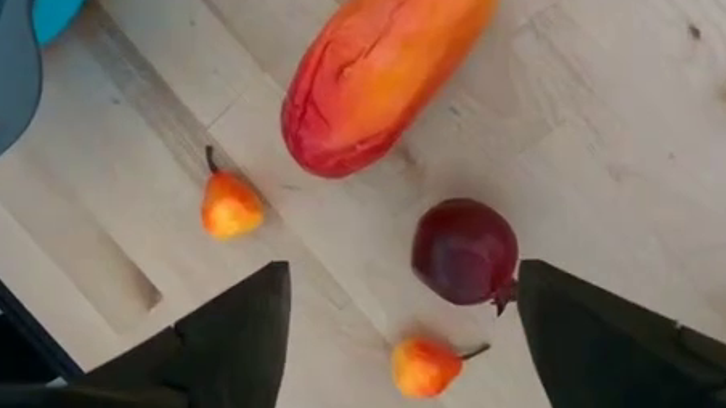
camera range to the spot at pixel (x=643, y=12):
22 cm
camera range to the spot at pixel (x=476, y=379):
28 cm
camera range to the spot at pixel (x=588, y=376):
8 cm
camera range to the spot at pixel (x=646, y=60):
22 cm
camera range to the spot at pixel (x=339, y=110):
20 cm
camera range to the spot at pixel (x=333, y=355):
29 cm
